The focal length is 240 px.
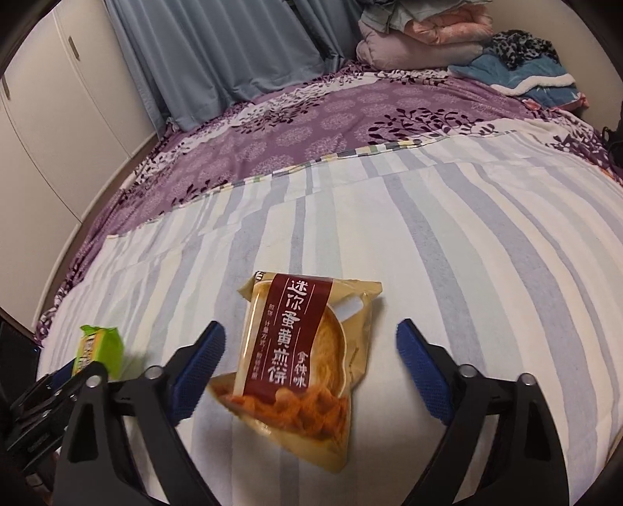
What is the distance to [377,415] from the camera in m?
0.10

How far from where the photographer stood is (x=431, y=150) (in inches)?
13.90

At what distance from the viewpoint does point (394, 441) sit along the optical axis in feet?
0.28

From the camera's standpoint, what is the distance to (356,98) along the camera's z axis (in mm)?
617

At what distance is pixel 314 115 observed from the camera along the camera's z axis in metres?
0.60

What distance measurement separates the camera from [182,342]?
0.17 meters

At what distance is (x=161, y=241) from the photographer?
0.40 m

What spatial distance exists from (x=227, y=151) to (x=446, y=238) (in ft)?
2.07

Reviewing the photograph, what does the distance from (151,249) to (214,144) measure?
1.586 feet

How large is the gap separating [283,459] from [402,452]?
63mm

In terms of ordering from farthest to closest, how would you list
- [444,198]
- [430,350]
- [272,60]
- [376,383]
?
[272,60] > [444,198] > [376,383] > [430,350]

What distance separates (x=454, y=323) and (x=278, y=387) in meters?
0.10

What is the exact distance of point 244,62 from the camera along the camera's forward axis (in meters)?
0.87

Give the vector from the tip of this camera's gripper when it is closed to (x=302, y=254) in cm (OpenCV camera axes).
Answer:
(-0.8, -3.8, 6.4)

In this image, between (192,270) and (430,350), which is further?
(192,270)

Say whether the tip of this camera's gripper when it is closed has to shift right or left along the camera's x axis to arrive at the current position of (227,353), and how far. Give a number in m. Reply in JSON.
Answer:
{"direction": "left", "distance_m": 0.059}

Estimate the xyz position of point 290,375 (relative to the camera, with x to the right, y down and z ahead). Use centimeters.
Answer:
(-0.9, 5.1, 9.4)

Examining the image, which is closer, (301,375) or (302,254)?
(301,375)

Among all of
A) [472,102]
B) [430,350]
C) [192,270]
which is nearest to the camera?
[430,350]

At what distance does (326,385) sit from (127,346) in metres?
0.23

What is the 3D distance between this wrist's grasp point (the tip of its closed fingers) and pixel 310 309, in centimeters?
2.4

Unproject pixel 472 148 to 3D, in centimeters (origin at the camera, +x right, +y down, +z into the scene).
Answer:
(28.5, -19.1, 31.9)

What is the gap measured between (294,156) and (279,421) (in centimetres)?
47.3

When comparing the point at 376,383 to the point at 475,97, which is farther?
the point at 475,97

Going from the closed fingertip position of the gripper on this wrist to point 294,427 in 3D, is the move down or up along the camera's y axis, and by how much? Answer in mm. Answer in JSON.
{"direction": "down", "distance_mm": 36}

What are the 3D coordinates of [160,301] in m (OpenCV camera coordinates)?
(-0.162, 0.048, 0.219)

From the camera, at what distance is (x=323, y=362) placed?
102 millimetres
